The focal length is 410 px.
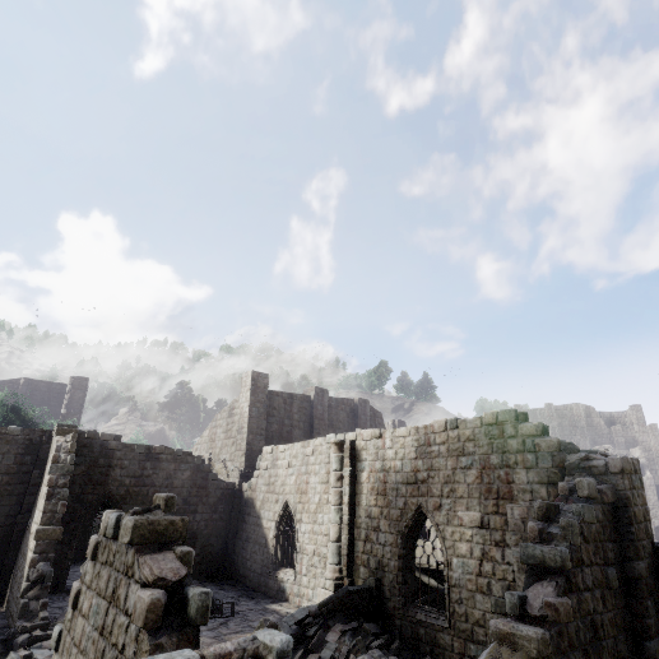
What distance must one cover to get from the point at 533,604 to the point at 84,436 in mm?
20357

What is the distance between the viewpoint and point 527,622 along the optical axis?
21.8ft

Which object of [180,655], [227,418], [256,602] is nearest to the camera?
[180,655]

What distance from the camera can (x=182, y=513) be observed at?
2160 centimetres

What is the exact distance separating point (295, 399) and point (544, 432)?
1898cm

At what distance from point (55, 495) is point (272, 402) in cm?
1367

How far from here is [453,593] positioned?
37.9ft

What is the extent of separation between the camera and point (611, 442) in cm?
6274

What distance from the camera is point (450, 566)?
38.9ft

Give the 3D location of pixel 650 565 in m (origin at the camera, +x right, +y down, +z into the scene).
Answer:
(7.26, 5.38, 8.60)

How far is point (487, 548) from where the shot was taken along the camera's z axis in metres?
11.2

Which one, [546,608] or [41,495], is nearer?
[546,608]

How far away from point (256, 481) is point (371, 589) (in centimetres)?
1031

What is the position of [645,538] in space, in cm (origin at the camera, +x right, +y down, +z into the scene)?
(729, 488, 881)

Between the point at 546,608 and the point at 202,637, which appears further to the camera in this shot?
the point at 202,637

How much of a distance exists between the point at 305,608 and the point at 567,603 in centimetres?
874

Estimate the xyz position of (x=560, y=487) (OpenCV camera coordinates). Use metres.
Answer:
(5.36, 3.73, 9.02)

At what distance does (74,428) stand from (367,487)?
481 inches

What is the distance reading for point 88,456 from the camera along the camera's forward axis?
19885mm

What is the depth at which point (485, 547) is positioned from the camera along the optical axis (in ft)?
36.8

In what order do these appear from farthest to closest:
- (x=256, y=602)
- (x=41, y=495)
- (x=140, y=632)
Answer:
(x=256, y=602)
(x=41, y=495)
(x=140, y=632)

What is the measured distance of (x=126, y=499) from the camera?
66.5 feet

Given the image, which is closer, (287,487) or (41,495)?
(41,495)
